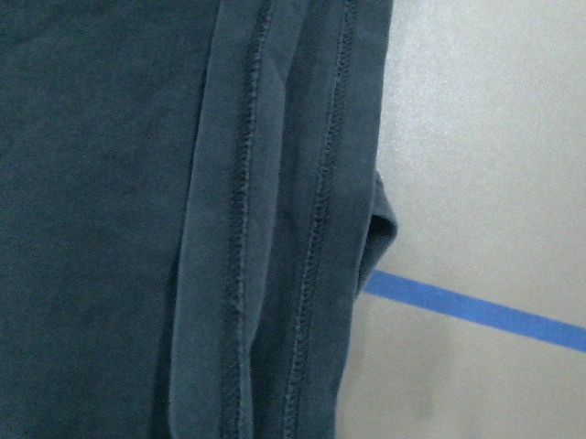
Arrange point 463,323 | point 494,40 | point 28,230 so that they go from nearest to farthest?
1. point 28,230
2. point 463,323
3. point 494,40

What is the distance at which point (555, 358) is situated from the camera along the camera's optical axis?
178mm

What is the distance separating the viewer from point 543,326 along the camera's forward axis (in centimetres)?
18.0

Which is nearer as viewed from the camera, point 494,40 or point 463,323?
point 463,323

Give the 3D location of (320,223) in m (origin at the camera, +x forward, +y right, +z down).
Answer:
(0.156, 0.010, 0.002)

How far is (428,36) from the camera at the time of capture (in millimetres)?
191

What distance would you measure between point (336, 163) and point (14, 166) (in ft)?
0.379

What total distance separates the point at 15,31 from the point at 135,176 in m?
0.071

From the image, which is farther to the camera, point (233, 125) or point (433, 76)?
point (433, 76)

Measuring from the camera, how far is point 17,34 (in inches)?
6.15

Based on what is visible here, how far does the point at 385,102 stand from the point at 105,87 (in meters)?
0.113

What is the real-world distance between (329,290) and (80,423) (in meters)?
0.095

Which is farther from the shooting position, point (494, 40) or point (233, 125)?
point (494, 40)

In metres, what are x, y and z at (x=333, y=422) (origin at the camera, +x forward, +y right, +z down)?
(0.152, 0.014, 0.073)

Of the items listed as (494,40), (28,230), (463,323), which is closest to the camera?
(28,230)

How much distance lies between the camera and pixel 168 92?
0.162m

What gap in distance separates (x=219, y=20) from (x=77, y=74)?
5.8 centimetres

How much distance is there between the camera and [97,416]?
0.462ft

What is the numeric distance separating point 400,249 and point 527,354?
0.229ft

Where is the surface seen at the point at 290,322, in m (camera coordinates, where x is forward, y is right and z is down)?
(0.152, -0.001, 0.037)

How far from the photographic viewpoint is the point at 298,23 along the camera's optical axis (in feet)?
0.562

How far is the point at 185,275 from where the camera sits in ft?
0.481

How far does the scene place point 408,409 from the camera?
0.166 meters
